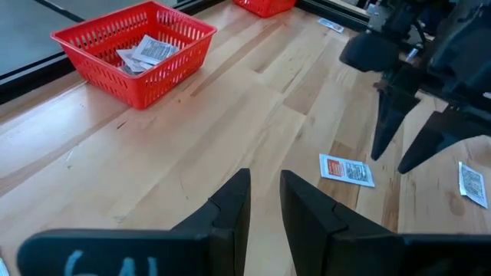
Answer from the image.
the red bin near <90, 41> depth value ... 291 mm
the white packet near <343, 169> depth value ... 284 mm
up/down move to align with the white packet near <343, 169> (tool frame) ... down by 73 mm
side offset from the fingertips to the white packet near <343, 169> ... right by 99 mm
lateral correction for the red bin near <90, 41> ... left
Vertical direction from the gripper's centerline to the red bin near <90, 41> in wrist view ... up
